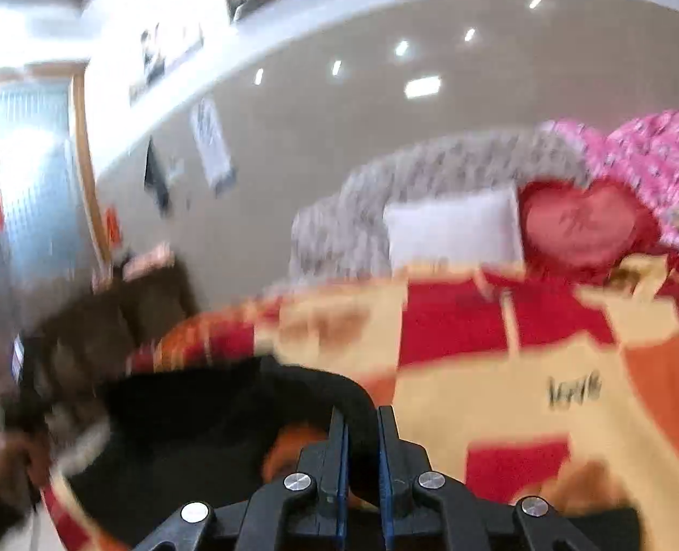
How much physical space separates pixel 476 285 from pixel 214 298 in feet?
5.586

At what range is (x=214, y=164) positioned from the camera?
1.693 metres

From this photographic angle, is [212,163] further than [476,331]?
Yes

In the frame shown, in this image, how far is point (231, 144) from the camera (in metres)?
1.630

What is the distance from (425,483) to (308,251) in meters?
1.148

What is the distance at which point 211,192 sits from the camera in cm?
174.6

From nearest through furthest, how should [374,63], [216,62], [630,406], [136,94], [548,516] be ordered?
1. [548,516]
2. [630,406]
3. [374,63]
4. [216,62]
5. [136,94]

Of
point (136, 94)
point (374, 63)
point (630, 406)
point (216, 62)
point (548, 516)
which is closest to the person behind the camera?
point (548, 516)

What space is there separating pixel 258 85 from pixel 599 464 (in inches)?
73.26

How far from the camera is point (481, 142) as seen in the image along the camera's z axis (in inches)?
38.21

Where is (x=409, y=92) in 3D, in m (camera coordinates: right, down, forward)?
(0.285, -0.811, 1.271)

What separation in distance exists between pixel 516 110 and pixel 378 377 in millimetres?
1313

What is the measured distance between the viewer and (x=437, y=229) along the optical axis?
36.04 inches

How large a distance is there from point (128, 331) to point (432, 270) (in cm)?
243.1

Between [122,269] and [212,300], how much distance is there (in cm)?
75.5

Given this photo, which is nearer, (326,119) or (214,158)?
(326,119)

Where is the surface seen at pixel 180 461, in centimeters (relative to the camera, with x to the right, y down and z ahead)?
(-17.0, 18.5, 27.9)

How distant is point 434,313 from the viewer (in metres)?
0.391

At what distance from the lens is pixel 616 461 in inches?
5.69

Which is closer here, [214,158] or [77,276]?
[214,158]

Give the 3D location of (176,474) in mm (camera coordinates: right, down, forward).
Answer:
(-167, 190, 259)

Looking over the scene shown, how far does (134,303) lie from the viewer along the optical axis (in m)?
2.117

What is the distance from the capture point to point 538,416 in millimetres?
220
